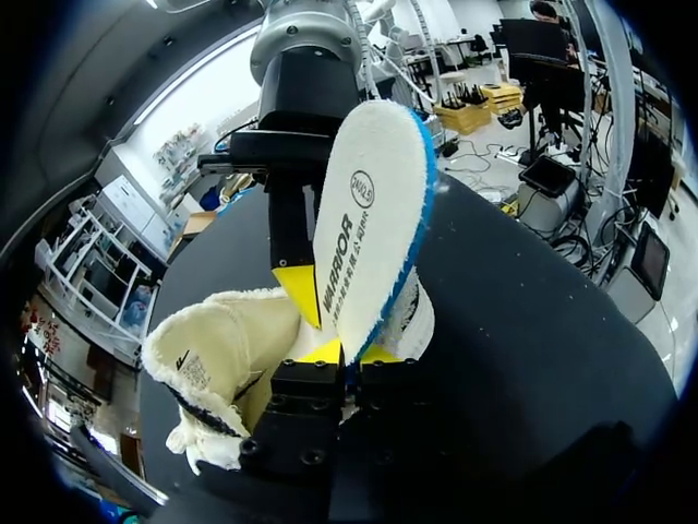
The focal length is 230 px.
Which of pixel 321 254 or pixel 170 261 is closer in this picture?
pixel 321 254

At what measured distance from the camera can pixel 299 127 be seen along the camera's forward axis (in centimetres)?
11.5

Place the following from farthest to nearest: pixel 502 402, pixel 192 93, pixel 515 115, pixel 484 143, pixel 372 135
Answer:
pixel 192 93 → pixel 484 143 → pixel 515 115 → pixel 502 402 → pixel 372 135

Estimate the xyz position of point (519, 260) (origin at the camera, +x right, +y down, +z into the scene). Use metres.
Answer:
(0.139, 0.004, 0.153)

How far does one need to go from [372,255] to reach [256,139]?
0.298 ft

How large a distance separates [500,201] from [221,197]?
159.6cm

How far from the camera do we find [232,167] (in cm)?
11.0

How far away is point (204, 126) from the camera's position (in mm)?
3254

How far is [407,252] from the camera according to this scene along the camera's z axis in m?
0.063

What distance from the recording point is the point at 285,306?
5.76 inches

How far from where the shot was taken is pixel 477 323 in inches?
5.61

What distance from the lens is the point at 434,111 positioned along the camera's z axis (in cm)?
177.5

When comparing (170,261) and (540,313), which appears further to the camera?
(170,261)

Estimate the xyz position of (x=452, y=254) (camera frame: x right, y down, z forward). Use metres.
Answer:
(0.088, -0.001, 0.188)

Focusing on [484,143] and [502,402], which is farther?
[484,143]

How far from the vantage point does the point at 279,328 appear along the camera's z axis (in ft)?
0.484

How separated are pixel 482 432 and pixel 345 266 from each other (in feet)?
0.443

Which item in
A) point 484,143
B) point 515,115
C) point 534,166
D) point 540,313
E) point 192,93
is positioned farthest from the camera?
point 192,93

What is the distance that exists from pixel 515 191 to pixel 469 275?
1366 millimetres

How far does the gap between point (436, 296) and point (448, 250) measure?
4.6cm

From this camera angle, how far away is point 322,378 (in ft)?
0.247

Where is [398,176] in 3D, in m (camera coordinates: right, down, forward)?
(0.013, -0.022, 0.061)
